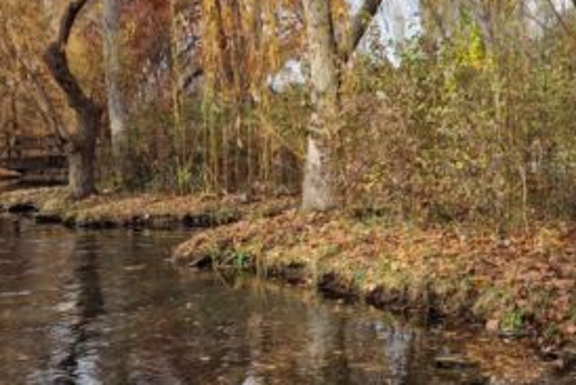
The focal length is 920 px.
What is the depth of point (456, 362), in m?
7.883
